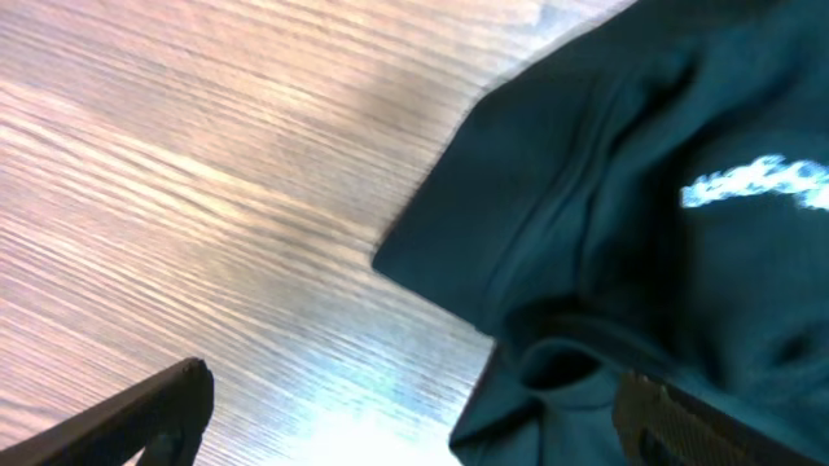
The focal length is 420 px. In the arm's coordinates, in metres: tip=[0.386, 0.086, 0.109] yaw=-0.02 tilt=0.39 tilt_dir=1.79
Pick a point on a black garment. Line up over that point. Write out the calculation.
Black garment: pixel (612, 280)
Spot straight below the gripper: (435, 285)
Offset right in the picture ≈ 0.081 m
Offset up in the picture ≈ 0.006 m
Picture right, in the arm's axes = (cos(yaw), sin(yaw)) = (cos(-0.02), sin(-0.02)) = (1.000, -0.020)
Picture up, in the arm's axes = (-sin(yaw), cos(yaw)) = (0.020, 1.000)
Move = offset right * picture right + offset up * picture up = 0.081 * (1.000, -0.020) + 0.006 * (0.020, 1.000) = (0.081, 0.004) m
Goal = tip + move = (0.386, 0.086) + (0.081, 0.004) = (0.467, 0.090) m
Distance to move = sqrt(0.081^2 + 0.004^2) = 0.081 m
Lined up to begin with (within 0.02 m)? 0.081 >= 0.02, so no
